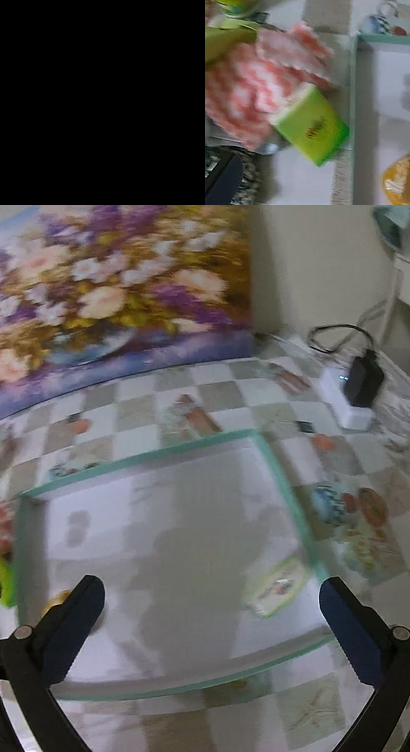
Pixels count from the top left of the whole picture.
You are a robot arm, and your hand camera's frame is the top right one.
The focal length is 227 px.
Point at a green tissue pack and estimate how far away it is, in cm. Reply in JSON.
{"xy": [313, 128], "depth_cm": 18.4}
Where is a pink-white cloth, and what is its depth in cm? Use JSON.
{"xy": [259, 89], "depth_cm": 19.6}
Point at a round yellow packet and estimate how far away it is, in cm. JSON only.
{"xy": [403, 186], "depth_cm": 18.5}
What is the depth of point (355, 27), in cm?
26.8
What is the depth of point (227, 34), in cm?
18.6
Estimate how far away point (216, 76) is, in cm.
19.1
